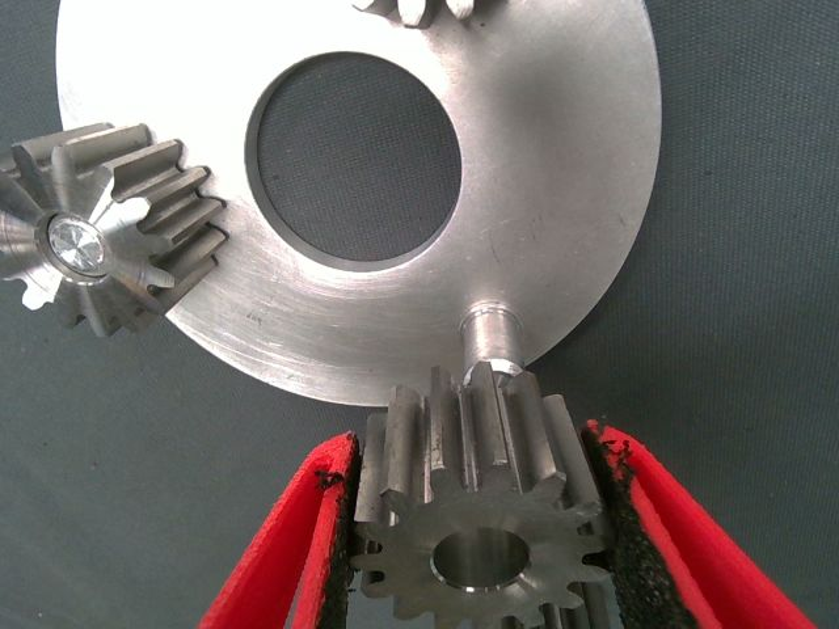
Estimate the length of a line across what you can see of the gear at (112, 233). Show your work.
Actual size ≈ 4.3 cm
Opposite edges: (112, 127), (112, 332)
Size in the image = 332 - 127 = 205 px
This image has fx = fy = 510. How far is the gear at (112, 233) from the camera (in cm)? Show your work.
Distance = focal length * actual size / size in the image = 510 * 4.3 / 205 = 10.7 cm
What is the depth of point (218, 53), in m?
0.10
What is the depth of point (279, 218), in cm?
12.9
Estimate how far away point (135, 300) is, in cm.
10.4
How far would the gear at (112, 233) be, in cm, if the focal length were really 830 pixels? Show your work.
Distance = focal length * actual size / size in the image = 830 * 4.3 / 205 = 17.4 cm
